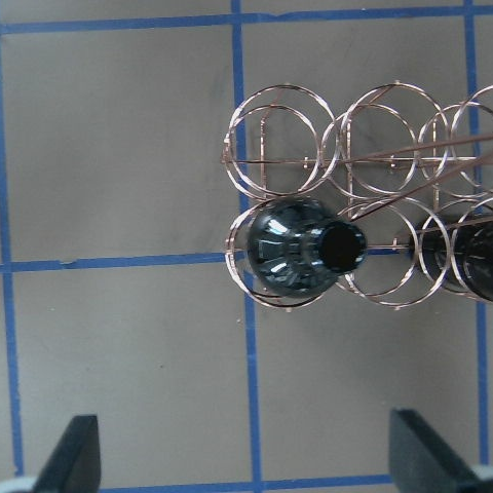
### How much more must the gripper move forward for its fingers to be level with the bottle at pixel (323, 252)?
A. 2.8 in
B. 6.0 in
A.

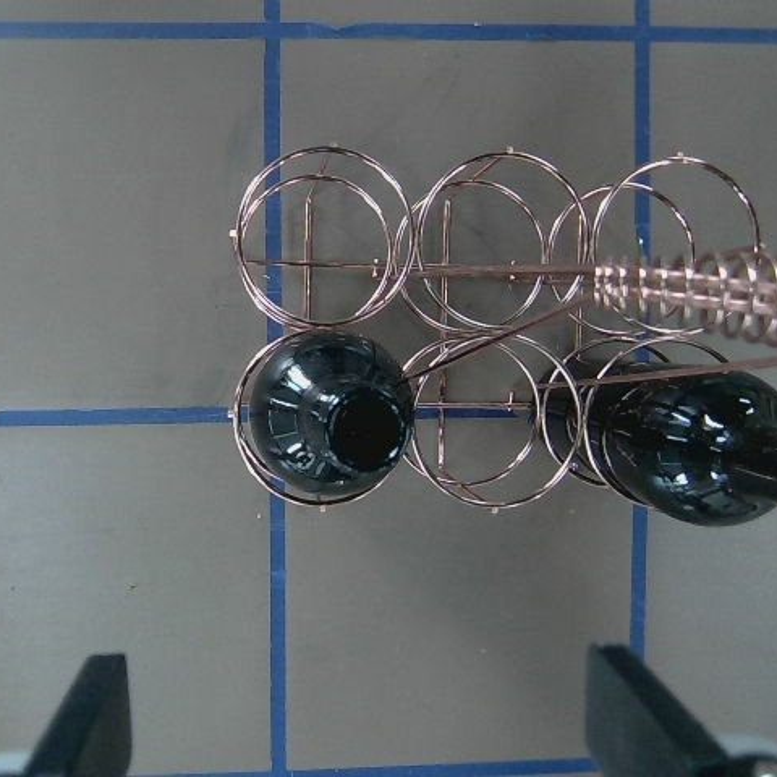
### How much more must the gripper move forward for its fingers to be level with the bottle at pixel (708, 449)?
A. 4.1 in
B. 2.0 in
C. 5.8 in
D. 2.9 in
C.

